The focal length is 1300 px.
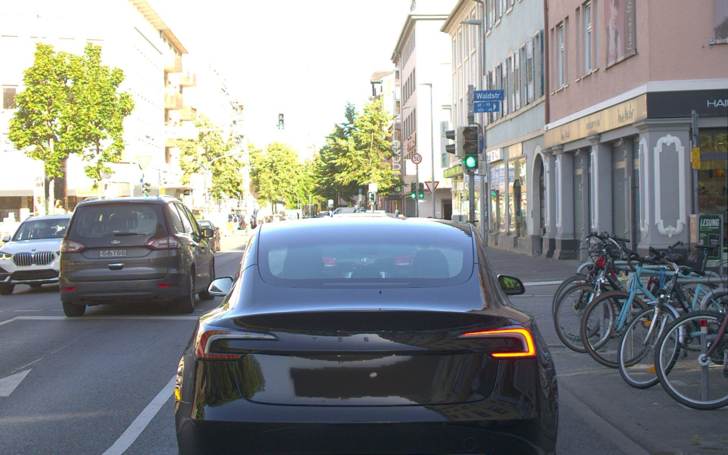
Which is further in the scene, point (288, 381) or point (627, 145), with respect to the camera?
point (627, 145)

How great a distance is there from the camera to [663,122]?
26.5 meters

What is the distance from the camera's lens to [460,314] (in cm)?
564

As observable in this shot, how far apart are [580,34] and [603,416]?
90.1 feet

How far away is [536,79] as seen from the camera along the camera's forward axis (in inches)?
1746

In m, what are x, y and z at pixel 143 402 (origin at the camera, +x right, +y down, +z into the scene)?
(-1.71, 1.40, 10.20)

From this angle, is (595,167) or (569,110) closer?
(595,167)

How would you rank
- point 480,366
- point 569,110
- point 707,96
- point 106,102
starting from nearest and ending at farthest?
1. point 480,366
2. point 707,96
3. point 569,110
4. point 106,102

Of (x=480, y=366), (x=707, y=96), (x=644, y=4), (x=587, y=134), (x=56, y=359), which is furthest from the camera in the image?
(x=587, y=134)

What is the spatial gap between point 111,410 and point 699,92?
19.1m

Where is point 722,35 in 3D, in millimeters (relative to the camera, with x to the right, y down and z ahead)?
(7275, -3753, 26224)

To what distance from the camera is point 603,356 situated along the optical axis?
11.7 m

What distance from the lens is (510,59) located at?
4997 cm

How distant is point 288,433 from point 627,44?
83.3 feet

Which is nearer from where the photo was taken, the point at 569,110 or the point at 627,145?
the point at 627,145

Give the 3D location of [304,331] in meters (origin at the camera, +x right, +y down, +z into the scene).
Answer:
(-0.25, 0.47, 5.64)

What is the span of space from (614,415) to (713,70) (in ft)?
59.9

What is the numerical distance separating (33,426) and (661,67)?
1999 cm

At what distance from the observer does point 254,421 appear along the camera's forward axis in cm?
559

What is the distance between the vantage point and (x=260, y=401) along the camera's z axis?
553 cm

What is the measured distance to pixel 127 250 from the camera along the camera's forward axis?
58.0 feet

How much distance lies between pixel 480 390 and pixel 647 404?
4.70 m

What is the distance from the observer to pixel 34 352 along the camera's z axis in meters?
14.1
